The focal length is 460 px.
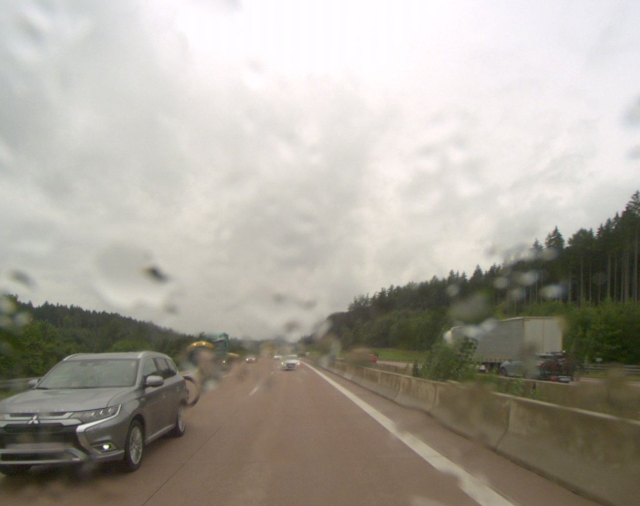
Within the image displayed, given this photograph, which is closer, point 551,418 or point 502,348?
point 551,418

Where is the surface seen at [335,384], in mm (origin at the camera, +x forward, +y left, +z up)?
(22205, -698, -6482)

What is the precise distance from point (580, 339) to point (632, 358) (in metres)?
34.2

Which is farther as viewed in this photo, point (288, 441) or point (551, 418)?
point (551, 418)

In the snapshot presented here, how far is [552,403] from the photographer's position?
9.32m

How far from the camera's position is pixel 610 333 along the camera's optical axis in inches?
2184

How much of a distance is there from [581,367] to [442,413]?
12.2 m

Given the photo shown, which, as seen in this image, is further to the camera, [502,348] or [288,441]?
[502,348]

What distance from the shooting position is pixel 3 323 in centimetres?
5817

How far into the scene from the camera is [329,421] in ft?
34.4

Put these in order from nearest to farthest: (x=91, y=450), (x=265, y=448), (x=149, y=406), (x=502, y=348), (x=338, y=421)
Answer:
(x=91, y=450)
(x=149, y=406)
(x=265, y=448)
(x=338, y=421)
(x=502, y=348)

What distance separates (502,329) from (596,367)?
51.4ft

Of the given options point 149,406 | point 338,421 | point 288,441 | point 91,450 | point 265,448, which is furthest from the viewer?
point 338,421

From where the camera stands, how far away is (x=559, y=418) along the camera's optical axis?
8.92 m

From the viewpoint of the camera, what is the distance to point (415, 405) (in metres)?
11.3

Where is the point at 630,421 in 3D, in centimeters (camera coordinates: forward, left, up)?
(717, -485, -264)

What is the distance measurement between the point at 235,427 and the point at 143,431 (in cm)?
424

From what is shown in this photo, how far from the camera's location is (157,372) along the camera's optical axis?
23.9 ft

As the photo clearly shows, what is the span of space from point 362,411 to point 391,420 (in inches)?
73.4

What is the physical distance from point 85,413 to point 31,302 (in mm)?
75317

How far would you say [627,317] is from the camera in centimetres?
5767

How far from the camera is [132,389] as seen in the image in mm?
7266

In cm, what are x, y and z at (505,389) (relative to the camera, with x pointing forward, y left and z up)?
(1146, -462, -344)
